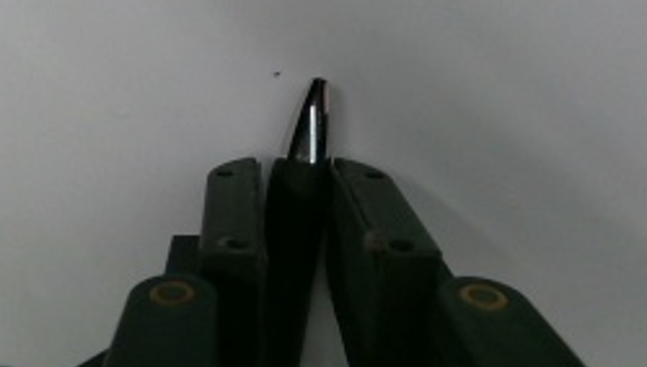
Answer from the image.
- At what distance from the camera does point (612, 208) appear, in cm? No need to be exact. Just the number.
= 12
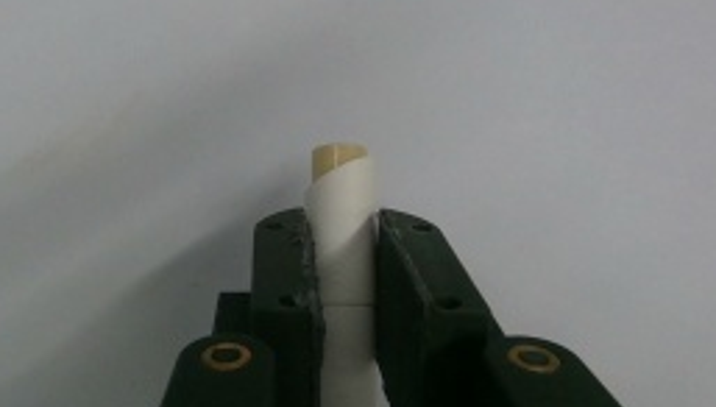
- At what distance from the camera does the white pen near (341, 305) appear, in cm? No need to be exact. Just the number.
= 10
